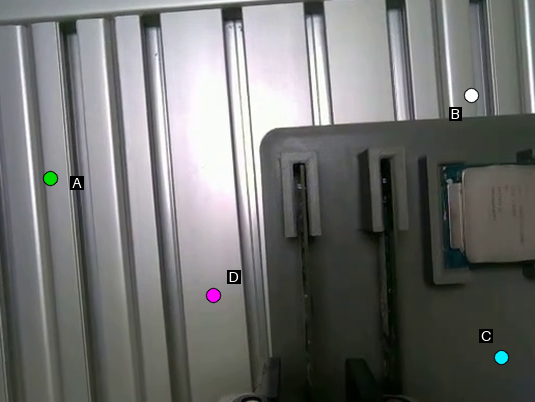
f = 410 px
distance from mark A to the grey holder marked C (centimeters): 23.3
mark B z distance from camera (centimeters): 19.7
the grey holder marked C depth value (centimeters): 18.4
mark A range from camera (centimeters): 20.3
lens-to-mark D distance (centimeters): 19.9
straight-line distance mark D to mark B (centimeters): 16.0
